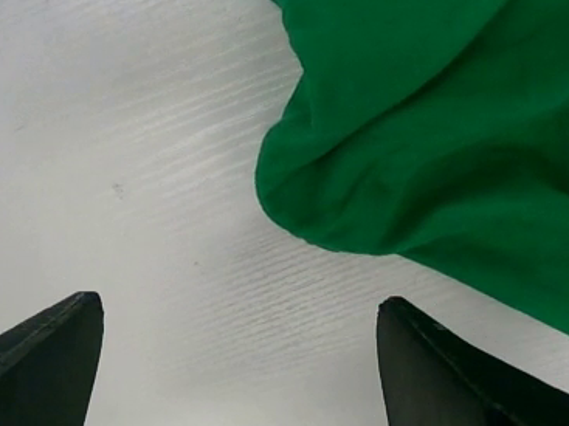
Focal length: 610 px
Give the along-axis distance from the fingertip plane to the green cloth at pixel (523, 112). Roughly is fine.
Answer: approx. 73 millimetres
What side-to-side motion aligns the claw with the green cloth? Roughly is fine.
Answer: right: 90 millimetres
